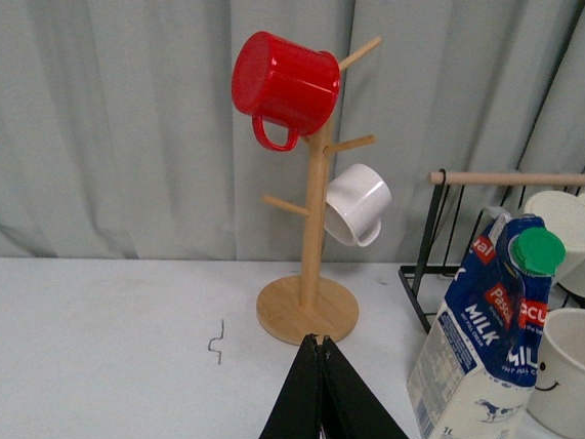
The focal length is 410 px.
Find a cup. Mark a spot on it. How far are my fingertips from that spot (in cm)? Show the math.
Where the fingertips would meet: pixel (308, 338), depth ≈ 10.2 cm
Cup: pixel (571, 374), depth ≈ 33.8 cm
Ahead = object depth − fingertip depth = 33.8 − 10.2 = 23.6 cm
Right of the fingertips ≈ 24.1 cm
Down from the fingertips ≈ 8.1 cm
Total distance = √(ahead² + right² + down²) = √(23.6² + 24.1² + 8.1²) = 34.7 cm
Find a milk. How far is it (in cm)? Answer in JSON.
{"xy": [486, 349], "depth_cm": 30.1}
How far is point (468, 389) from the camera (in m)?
0.31
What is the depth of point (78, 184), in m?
0.51
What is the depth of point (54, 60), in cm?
42.7
